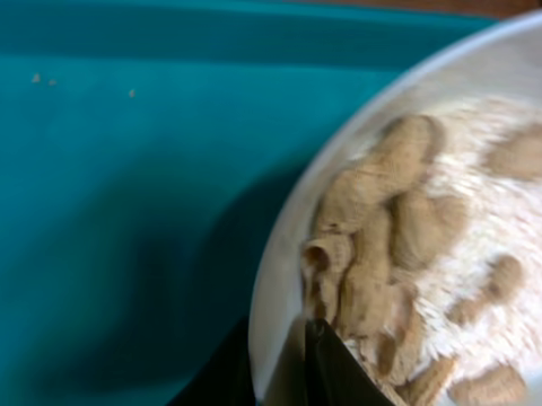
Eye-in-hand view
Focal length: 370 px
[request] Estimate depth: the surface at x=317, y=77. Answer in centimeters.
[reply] approximately 12.9 cm
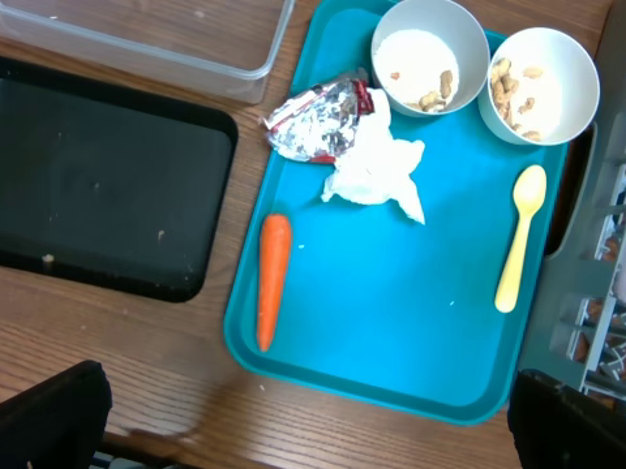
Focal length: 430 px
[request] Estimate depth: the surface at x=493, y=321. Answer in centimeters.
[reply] approximately 45.2 cm
